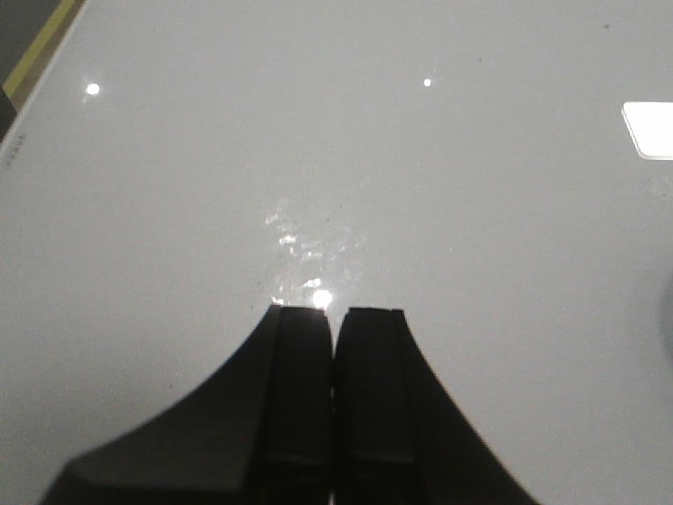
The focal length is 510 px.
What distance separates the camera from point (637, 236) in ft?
1.38

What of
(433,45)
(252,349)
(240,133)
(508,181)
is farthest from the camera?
(433,45)

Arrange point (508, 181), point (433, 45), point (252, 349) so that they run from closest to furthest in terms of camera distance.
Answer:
point (252, 349) < point (508, 181) < point (433, 45)

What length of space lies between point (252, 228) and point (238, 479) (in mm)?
375

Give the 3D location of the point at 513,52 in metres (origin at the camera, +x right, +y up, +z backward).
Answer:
(0.197, 0.197, -0.579)

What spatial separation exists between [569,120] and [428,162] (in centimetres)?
15.3

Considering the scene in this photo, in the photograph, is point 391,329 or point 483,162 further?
point 483,162

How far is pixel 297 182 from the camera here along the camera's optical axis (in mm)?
463

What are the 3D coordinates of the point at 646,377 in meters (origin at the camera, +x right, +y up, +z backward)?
(0.206, -0.099, -0.347)

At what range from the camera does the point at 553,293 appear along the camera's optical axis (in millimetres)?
388

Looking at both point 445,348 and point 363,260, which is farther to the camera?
point 363,260

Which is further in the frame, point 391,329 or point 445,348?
point 445,348

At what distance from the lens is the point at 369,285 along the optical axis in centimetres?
39.5

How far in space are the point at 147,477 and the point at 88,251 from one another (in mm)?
400

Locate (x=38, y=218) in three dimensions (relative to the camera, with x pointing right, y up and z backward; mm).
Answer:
(-254, 9, -442)

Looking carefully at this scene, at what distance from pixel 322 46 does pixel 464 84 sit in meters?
0.17

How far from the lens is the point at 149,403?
342 millimetres

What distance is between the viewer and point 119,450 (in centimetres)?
6.7

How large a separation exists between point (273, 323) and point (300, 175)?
0.37m

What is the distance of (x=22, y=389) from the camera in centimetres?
34.9

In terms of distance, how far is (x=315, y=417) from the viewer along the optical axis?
0.264 ft

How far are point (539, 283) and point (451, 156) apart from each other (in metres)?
0.15

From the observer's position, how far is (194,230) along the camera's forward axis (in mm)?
430
